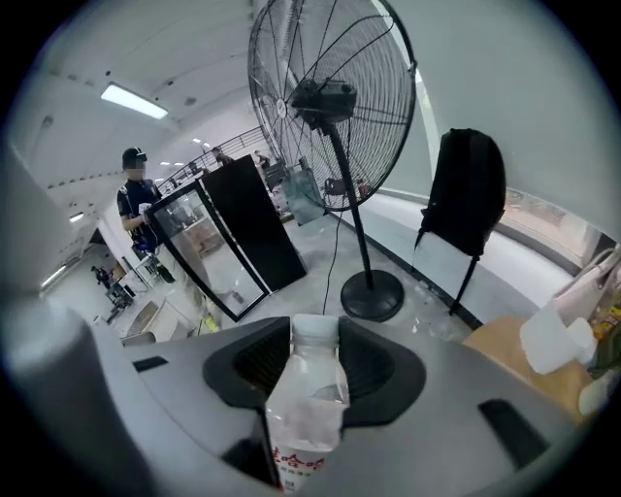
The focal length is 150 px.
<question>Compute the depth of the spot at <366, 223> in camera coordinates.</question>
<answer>approx. 1.22 metres</answer>
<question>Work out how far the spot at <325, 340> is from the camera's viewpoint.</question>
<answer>approx. 0.10 metres</answer>
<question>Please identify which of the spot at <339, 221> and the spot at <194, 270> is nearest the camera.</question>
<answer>the spot at <194, 270></answer>
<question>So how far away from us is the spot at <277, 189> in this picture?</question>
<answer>approx. 2.76 metres</answer>
